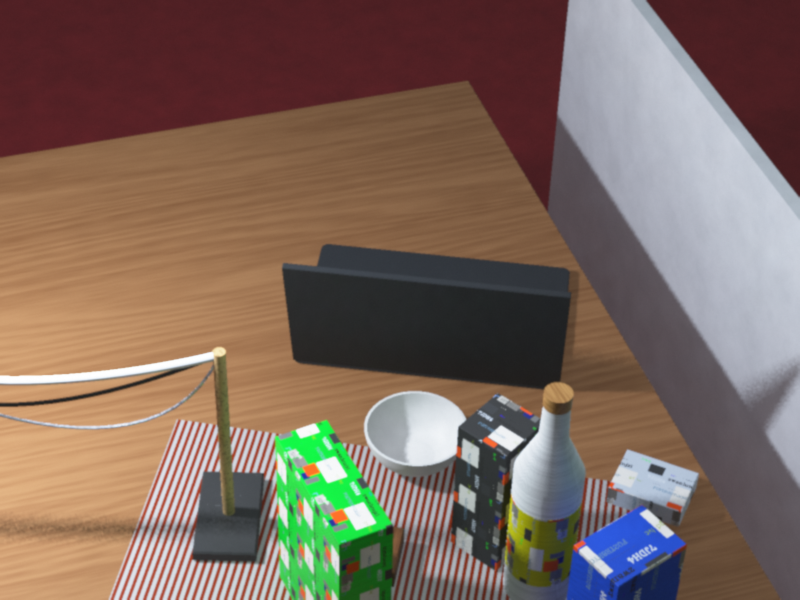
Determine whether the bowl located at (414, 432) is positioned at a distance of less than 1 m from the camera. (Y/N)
N
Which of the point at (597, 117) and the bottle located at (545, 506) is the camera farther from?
the point at (597, 117)
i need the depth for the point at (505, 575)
roughly 1.96 m
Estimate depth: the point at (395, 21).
roughly 4.38 m
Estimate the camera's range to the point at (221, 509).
roughly 2.04 m
